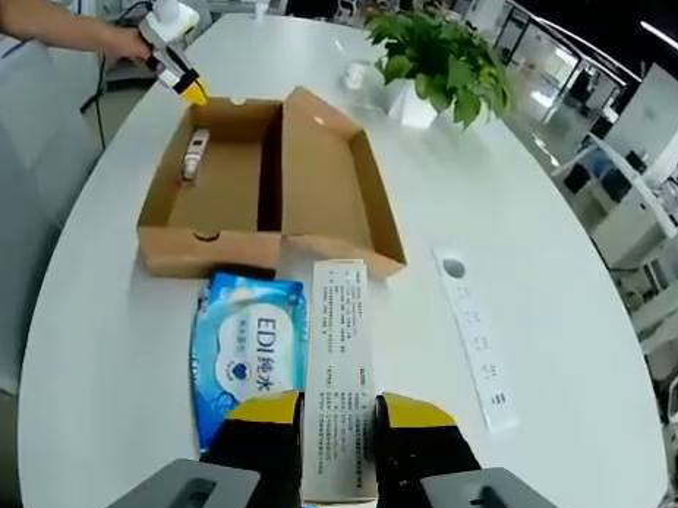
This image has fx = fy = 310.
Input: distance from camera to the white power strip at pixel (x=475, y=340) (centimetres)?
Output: 39.1
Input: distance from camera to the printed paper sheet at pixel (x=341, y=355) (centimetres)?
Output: 11.6
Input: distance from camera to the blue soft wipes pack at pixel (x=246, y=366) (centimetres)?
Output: 26.7
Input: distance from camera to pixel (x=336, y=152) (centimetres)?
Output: 49.7
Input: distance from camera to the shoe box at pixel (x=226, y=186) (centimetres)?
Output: 43.7
